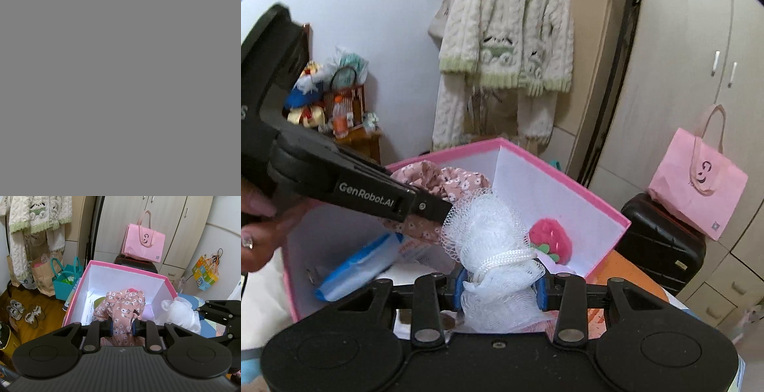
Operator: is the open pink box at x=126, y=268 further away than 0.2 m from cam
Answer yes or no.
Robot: Yes
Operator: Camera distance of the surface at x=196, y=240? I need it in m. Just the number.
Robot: 0.927
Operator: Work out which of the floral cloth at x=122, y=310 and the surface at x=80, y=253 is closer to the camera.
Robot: floral cloth at x=122, y=310
